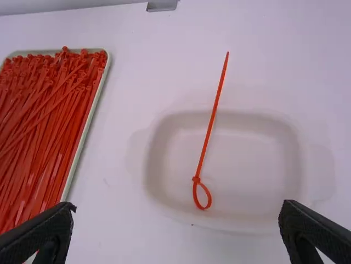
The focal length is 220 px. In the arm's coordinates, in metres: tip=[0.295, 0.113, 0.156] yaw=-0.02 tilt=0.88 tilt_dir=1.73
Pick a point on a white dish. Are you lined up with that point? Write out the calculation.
White dish: pixel (286, 165)
Going straight down, the gripper lands at: (209, 222)
Gap right in the picture ≈ 0.098 m
Gap up in the picture ≈ 0.065 m
Picture right, in the arm's axes = (cos(yaw), sin(yaw)) = (cos(-0.02), sin(-0.02)) = (1.000, -0.020)
Picture up, in the arm's axes = (-sin(yaw), cos(yaw)) = (0.020, 1.000)
Move = gap right * picture right + gap up * picture up = 0.098 * (1.000, -0.020) + 0.065 * (0.020, 1.000) = (0.099, 0.063) m
Goal = tip + move = (0.295, 0.113) + (0.099, 0.063) = (0.394, 0.176) m
Distance to move = sqrt(0.099^2 + 0.063^2) = 0.117 m
Lined up (within 0.02 m)? 0.117 >= 0.02, so no
